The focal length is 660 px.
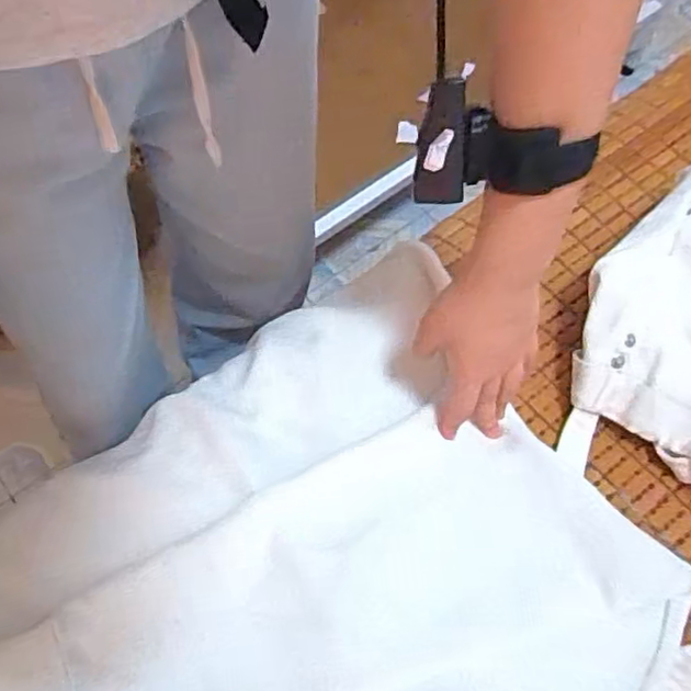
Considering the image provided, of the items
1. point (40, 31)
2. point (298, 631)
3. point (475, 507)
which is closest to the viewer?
point (40, 31)

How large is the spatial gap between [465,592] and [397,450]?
0.118 metres

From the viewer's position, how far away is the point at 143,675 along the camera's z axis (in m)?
0.421

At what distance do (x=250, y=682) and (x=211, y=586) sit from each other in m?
0.070

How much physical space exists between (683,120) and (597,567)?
0.511 metres

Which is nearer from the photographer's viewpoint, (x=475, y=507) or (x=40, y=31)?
(x=40, y=31)

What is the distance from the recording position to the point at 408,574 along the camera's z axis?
470mm

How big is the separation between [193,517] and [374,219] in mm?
904

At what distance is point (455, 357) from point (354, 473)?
0.117 metres

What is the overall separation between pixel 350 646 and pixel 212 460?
0.564 feet

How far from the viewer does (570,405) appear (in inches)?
22.01

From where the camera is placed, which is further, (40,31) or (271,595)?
(271,595)

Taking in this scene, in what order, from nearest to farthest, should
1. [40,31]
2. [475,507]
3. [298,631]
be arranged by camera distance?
[40,31], [298,631], [475,507]

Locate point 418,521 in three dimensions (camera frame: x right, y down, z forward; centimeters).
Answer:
(5.2, 13.4, 49.5)

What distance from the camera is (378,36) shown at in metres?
1.671

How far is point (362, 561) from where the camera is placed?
47.1cm

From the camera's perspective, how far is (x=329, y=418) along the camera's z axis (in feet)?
1.753

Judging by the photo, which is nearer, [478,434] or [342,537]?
[342,537]

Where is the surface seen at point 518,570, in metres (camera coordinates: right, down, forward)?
(0.121, 0.164, 0.478)

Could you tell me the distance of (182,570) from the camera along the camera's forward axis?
0.456m

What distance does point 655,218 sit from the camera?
0.595 m

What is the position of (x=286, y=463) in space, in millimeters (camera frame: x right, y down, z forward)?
(-48, 94, 507)

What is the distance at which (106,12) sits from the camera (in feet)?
1.200
